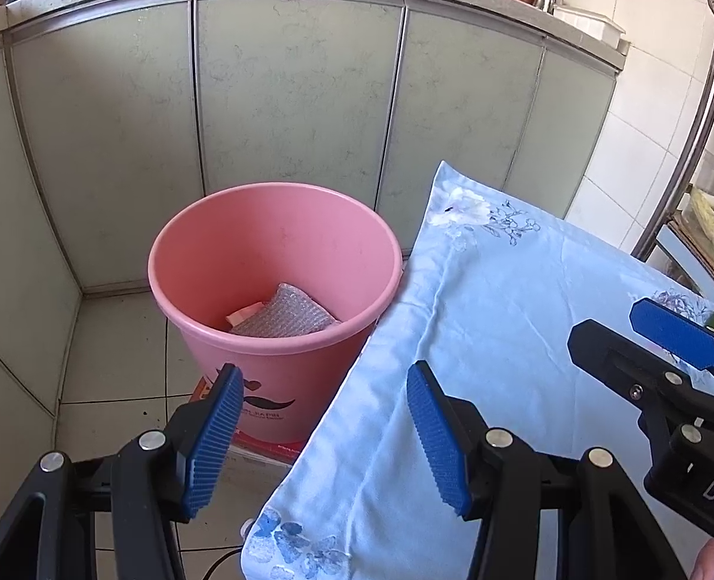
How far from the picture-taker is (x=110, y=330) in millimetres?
728

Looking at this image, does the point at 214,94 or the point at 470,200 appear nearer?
the point at 470,200

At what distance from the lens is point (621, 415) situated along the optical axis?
23.5 centimetres

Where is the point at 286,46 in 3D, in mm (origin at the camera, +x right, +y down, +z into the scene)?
(-118, -436, 533)

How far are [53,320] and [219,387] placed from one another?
78.0 centimetres

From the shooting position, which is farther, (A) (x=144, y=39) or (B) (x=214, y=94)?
(B) (x=214, y=94)

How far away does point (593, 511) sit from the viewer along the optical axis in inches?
2.05

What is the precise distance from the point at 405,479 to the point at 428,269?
0.183 metres

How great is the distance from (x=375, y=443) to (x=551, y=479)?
14.3 centimetres

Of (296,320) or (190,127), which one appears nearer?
(296,320)

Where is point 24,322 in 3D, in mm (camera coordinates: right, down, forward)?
(-609, 68, 456)

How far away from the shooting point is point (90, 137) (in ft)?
1.667

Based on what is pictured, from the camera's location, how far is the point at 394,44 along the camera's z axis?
585mm

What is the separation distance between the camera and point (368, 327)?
0.894ft

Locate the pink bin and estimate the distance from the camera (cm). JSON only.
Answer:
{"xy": [274, 262], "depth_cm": 44.0}

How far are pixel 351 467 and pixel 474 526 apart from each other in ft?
0.276

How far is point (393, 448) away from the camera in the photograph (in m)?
0.198

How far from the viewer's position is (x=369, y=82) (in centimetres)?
63.3
